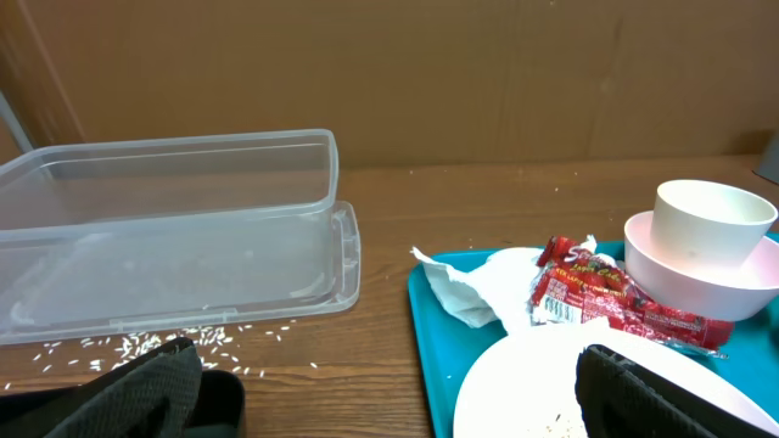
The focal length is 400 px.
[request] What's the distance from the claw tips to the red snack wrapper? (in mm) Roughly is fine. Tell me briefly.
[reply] I'd put it at 248 mm.
